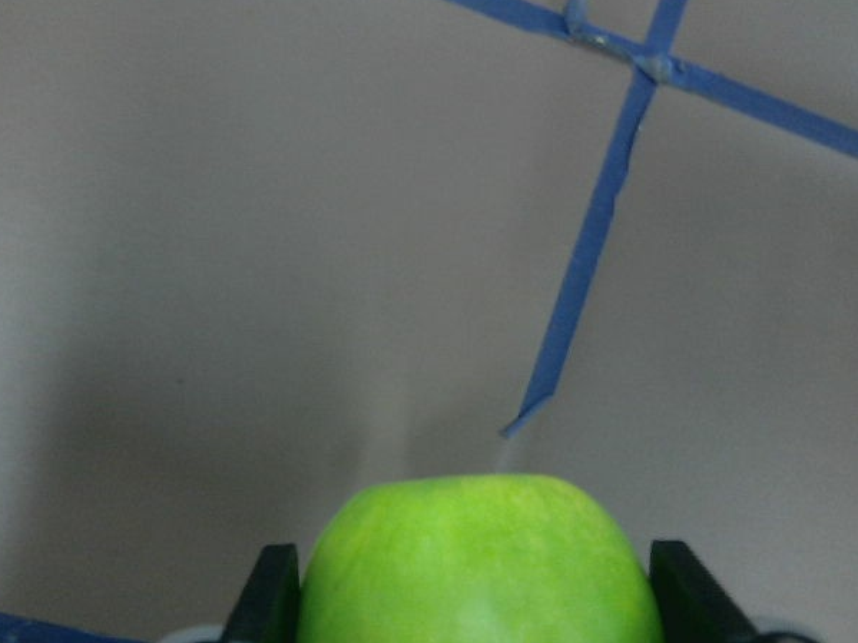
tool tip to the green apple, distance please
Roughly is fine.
2 cm
